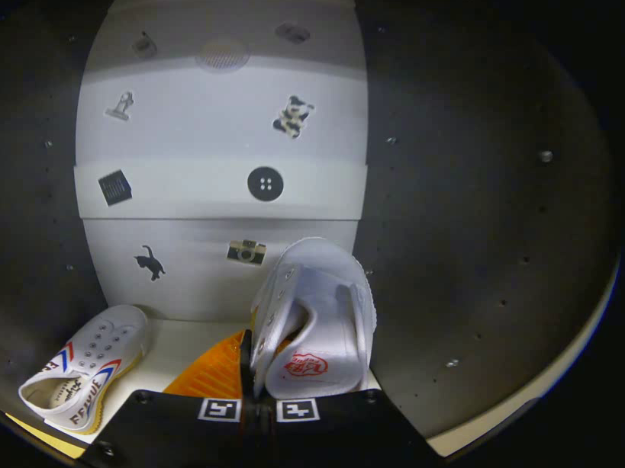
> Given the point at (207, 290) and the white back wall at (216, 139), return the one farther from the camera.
the point at (207, 290)
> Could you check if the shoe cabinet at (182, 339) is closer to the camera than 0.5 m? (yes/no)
yes
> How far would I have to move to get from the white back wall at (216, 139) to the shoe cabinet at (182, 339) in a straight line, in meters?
0.267 m
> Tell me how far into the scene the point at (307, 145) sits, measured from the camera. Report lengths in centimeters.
25.3 cm
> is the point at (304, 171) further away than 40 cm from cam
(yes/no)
no
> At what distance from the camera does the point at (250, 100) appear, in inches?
8.6 in
